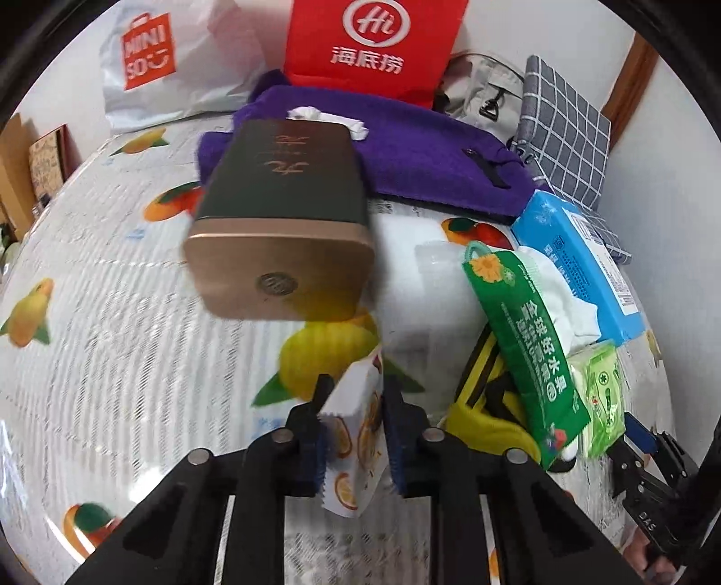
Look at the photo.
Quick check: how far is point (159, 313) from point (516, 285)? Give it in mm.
198 mm.
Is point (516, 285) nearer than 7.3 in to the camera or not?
Yes.
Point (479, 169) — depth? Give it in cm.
30.3 cm.
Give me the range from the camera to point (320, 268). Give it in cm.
11.3 cm.
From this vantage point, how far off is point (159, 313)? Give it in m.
0.130 m.
